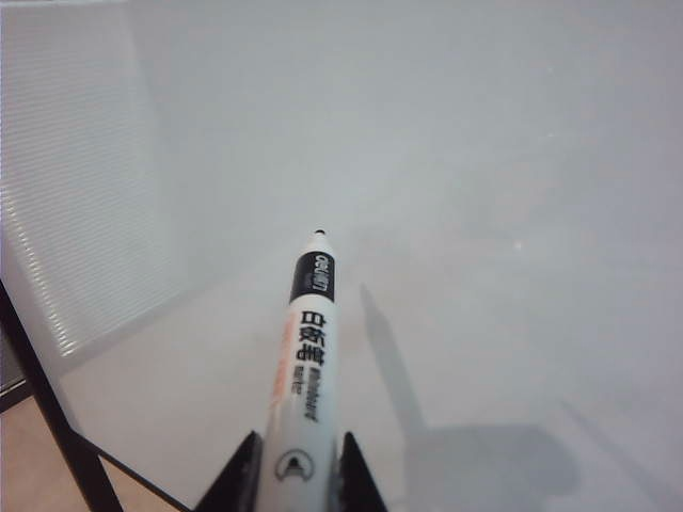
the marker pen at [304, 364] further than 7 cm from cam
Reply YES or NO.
YES
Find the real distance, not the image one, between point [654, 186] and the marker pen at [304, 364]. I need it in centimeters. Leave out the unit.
13.9
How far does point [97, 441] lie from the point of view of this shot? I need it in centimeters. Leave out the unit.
70.4
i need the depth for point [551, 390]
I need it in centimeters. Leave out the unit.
22.5
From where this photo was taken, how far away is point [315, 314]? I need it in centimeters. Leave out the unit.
12.9
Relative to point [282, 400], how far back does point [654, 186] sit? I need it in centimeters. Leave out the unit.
6.8
